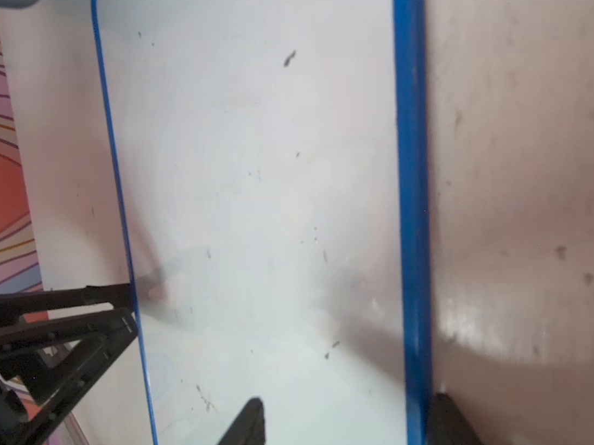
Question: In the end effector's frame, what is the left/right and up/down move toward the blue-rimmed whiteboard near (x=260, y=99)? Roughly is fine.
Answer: 3 centimeters left; 6 centimeters up.

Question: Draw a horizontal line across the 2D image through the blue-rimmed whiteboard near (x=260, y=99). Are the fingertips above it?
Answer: No.

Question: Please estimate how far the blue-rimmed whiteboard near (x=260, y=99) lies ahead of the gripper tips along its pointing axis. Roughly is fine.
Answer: 7 centimeters.

